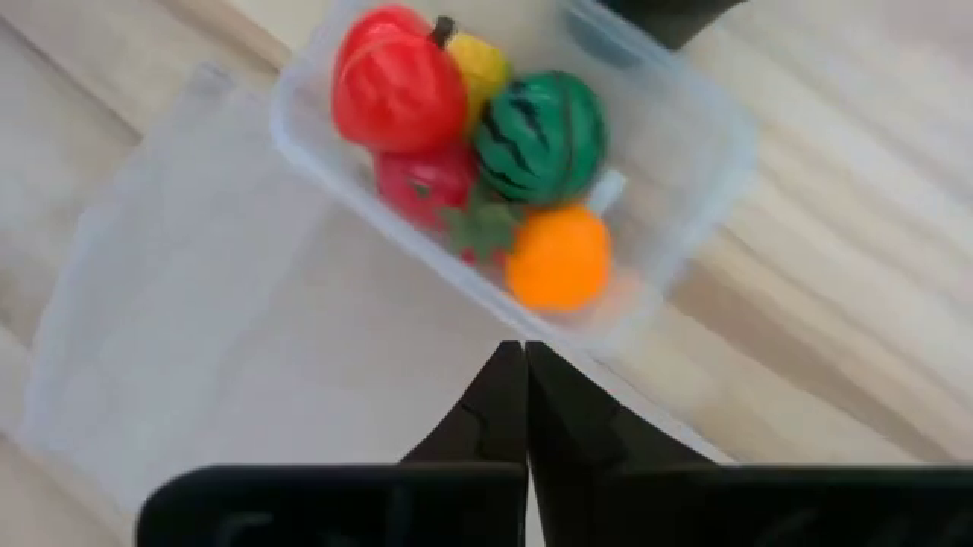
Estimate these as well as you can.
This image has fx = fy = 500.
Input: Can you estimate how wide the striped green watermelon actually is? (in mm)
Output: The striped green watermelon is roughly 54 mm across.
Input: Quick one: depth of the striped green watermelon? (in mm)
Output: Looking through the camera, the striped green watermelon is about 198 mm away.
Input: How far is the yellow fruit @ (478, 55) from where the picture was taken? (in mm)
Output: The yellow fruit @ (478, 55) sits 240 mm from the camera.
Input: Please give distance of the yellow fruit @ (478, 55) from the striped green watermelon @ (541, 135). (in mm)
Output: As the crow flies, the yellow fruit @ (478, 55) to the striped green watermelon @ (541, 135) is 71 mm.
